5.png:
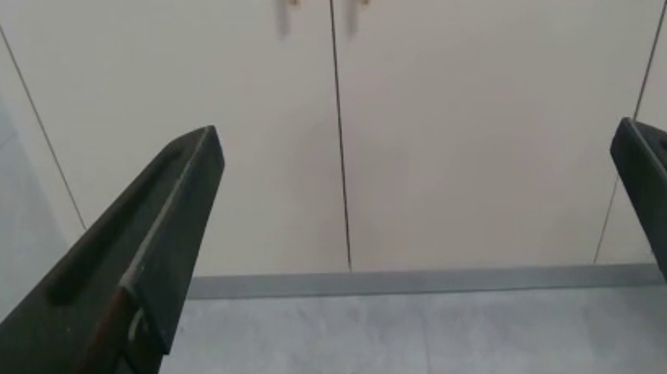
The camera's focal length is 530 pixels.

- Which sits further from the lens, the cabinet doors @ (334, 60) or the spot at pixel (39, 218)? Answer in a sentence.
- Of the spot at pixel (39, 218) and the cabinet doors @ (334, 60), the more distant from the viewpoint is the spot at pixel (39, 218).
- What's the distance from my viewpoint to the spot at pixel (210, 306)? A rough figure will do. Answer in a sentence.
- From where the picture was taken, the spot at pixel (210, 306) is about 38 in away.
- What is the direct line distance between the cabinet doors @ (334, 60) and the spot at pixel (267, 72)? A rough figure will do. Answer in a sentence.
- A straight line from the cabinet doors @ (334, 60) to the spot at pixel (267, 72) would be 3 in long.
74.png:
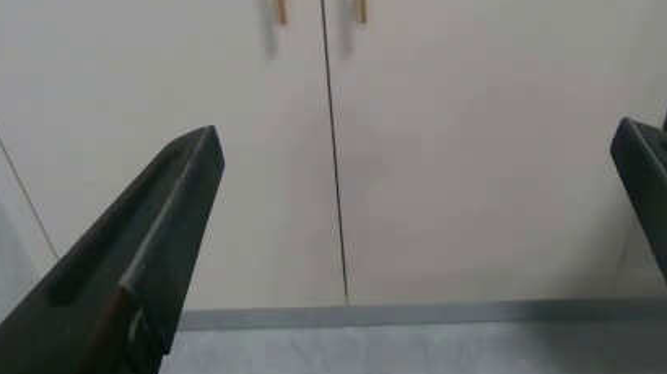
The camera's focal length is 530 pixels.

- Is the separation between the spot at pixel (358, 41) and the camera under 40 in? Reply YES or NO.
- YES
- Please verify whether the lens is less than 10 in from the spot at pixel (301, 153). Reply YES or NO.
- NO
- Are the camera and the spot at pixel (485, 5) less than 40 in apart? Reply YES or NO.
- YES
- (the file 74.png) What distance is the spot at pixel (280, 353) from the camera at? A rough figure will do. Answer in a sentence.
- The range from the camera to the spot at pixel (280, 353) is 35 in.
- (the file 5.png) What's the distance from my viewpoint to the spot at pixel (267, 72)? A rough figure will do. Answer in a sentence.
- The range from the camera to the spot at pixel (267, 72) is 26 in.
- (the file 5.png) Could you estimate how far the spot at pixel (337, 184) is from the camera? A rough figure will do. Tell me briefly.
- The depth of the spot at pixel (337, 184) is 30 in.
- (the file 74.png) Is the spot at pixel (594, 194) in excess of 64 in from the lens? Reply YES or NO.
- NO
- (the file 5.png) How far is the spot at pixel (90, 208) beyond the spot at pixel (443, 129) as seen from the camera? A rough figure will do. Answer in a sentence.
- How much farther the spot at pixel (90, 208) is than the spot at pixel (443, 129) from the camera: 5 in.
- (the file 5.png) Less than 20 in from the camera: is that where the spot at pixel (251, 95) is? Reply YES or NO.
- NO
